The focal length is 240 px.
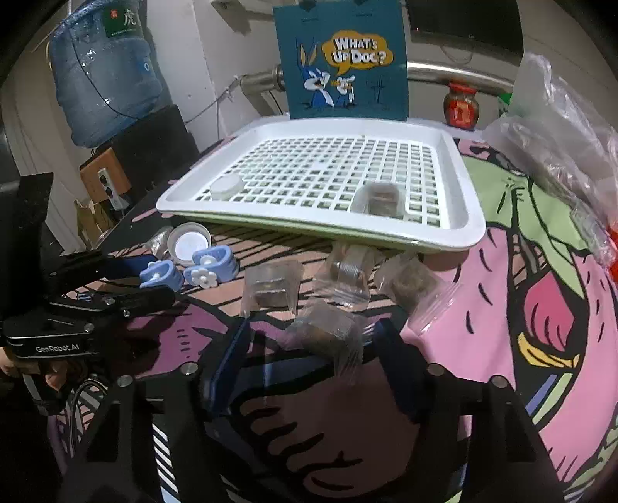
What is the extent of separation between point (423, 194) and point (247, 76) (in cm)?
60.2

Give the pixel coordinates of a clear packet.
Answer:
(328, 332)

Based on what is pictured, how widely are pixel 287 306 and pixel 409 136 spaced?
0.964 feet

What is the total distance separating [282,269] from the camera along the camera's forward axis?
151 millimetres

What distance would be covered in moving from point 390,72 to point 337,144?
0.749 feet

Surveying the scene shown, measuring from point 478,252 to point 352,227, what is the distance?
11.2cm

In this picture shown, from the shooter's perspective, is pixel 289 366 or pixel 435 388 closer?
pixel 435 388

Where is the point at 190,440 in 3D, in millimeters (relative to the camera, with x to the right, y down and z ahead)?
(-31, 47, 42)

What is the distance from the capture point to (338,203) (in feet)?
0.668

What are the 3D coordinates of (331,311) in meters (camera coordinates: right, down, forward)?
(0.011, 0.028, 0.127)

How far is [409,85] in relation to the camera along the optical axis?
409mm

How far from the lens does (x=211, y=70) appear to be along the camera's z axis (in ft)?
1.292

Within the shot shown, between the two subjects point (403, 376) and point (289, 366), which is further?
point (289, 366)

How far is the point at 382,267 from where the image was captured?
143 mm

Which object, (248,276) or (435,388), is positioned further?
(248,276)

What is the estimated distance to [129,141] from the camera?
334 mm

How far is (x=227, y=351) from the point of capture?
0.273ft

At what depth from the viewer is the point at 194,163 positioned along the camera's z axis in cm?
38.6
